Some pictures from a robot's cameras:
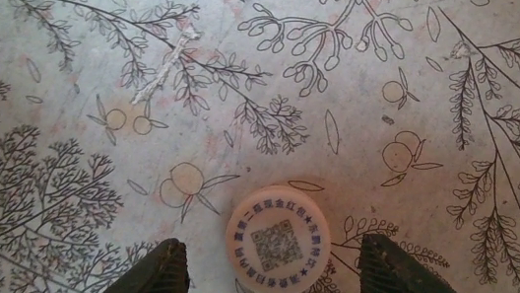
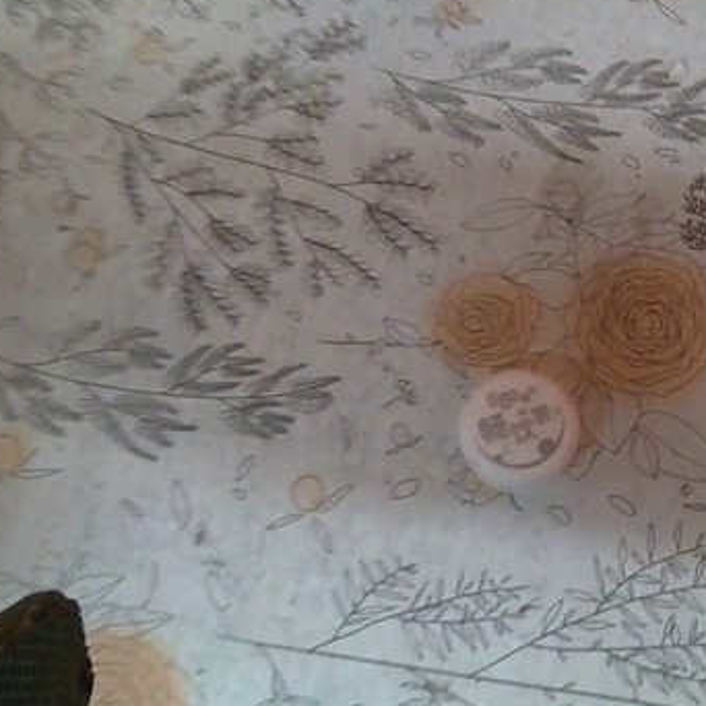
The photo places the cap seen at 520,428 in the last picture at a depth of 0.195 m.
